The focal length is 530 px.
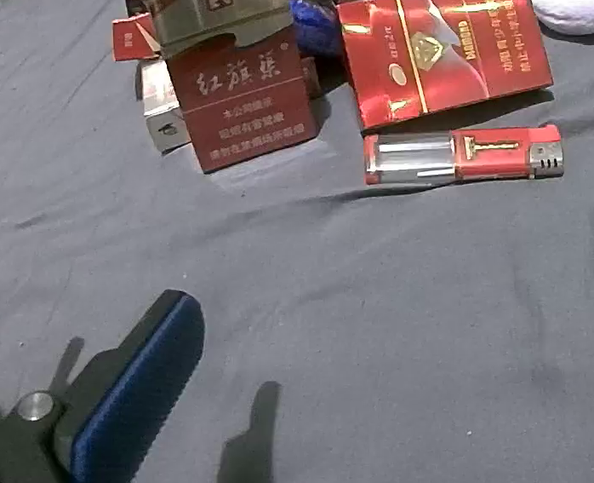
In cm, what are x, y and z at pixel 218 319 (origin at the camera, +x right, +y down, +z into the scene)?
(-2.9, 2.8, 18.7)

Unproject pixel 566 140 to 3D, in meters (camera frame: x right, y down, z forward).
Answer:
(0.115, -0.042, 0.200)

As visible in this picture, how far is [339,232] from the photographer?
0.200m

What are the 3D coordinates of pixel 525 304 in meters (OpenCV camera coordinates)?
(0.075, 0.023, 0.163)

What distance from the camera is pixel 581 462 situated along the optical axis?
12.8cm

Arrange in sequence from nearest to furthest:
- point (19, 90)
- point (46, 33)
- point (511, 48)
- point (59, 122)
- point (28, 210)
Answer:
1. point (511, 48)
2. point (28, 210)
3. point (59, 122)
4. point (19, 90)
5. point (46, 33)

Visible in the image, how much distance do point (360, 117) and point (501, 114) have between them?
0.066 metres

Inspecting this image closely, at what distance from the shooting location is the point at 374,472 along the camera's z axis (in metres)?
0.143

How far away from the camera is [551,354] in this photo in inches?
5.92

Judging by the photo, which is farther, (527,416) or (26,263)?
(26,263)

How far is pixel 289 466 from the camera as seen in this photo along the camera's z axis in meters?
0.149

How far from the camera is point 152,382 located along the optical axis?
0.096 meters

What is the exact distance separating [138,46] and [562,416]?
0.262m

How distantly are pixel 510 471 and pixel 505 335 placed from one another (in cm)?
4.6

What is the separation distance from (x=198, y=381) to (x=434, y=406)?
0.077 meters

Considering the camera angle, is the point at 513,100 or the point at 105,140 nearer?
the point at 513,100

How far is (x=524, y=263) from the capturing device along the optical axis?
0.173m

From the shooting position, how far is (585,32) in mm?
239

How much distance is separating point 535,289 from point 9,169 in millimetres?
280

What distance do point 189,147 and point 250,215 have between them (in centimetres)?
6.2

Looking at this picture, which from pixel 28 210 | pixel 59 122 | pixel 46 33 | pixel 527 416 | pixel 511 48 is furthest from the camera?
pixel 46 33

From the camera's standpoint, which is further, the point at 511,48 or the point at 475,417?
the point at 511,48

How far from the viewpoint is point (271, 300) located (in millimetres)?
187
